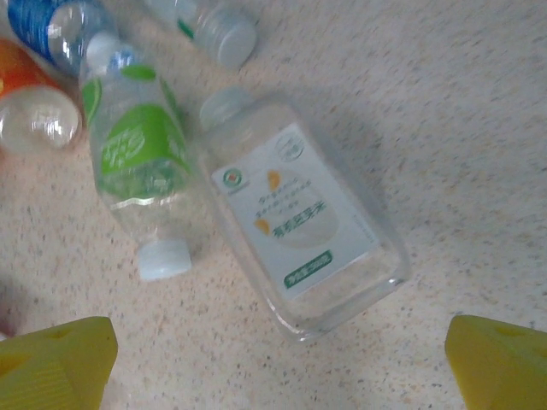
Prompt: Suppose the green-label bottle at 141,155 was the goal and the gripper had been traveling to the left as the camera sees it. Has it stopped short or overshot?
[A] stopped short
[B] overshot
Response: A

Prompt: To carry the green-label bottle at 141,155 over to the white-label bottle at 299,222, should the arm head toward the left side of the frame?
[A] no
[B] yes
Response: A

